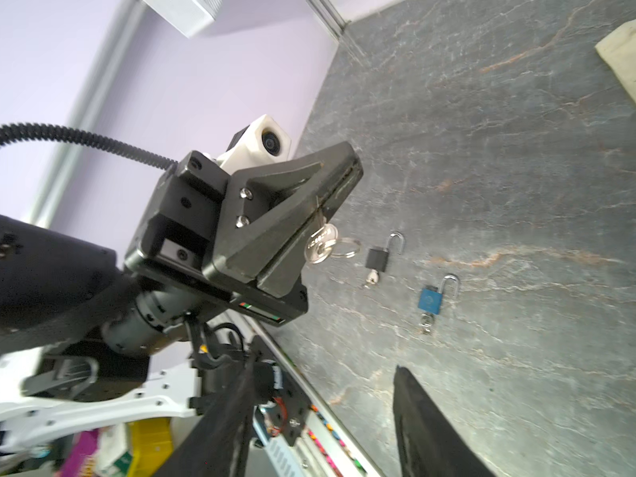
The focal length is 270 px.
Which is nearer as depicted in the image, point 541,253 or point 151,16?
point 541,253

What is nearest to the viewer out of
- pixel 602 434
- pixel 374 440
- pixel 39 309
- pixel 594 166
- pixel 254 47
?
pixel 39 309

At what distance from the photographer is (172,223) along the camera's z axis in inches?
5.24

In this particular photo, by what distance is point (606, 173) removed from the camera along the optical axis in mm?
254

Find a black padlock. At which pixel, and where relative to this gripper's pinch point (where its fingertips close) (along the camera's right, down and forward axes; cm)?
[377,259], offset (9.1, -1.8, 30.8)

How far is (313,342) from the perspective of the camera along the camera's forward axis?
45.9 cm

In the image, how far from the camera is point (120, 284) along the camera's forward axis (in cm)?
15.8

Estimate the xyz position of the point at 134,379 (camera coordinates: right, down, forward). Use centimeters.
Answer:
(-12.3, 8.8, 18.5)

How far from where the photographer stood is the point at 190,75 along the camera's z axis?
55.7 centimetres

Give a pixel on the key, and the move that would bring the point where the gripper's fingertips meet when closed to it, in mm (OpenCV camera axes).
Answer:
[320, 245], offset (1, -44, 25)

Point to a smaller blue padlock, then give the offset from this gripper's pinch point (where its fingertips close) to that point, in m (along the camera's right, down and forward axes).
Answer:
[430,299], offset (0.139, 0.022, 0.235)

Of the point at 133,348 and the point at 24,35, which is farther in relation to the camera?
the point at 24,35

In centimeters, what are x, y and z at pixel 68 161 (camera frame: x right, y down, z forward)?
(-43.7, -12.7, 47.2)

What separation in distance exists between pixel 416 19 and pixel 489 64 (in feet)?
0.710

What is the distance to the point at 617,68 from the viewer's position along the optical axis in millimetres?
263

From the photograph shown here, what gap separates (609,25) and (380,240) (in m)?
0.346

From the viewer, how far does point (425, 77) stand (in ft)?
1.461

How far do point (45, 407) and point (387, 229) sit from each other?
1.526ft

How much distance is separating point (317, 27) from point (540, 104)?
598 mm

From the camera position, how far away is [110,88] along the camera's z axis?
1.592 ft
